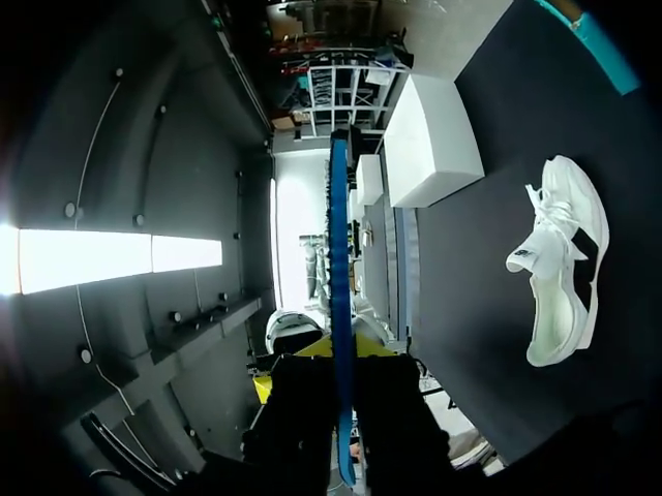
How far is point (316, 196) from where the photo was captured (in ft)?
15.205

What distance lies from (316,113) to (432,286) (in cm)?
459.8

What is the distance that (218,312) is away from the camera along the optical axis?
10.607 feet

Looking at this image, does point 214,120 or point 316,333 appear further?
point 214,120

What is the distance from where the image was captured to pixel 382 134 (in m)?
3.451

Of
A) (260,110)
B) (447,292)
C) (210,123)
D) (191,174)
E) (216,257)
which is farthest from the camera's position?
(260,110)

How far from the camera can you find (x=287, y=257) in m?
4.715

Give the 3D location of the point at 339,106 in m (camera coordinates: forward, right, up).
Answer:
(3.351, -0.127, 2.731)

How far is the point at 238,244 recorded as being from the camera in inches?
178.82

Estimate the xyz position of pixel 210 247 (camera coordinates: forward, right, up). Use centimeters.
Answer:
(204.8, -149.2, 7.6)

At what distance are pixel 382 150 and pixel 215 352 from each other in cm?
395.0

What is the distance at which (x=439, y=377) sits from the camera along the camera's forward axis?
2.202 ft

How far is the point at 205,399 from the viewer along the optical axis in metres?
2.362

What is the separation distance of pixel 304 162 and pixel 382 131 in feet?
6.653

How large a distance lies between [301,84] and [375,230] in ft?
8.945

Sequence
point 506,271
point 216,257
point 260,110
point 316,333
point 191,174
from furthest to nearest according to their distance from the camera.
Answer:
point 260,110 → point 191,174 → point 216,257 → point 506,271 → point 316,333

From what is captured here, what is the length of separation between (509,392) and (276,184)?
5150 millimetres

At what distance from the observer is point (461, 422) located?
1.492 metres

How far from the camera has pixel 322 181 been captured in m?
4.616

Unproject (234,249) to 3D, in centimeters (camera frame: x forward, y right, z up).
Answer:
(434.7, -248.1, 10.7)

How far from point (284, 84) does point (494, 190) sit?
135.04 inches

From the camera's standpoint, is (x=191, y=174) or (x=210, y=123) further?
(x=210, y=123)

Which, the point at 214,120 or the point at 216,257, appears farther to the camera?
the point at 214,120
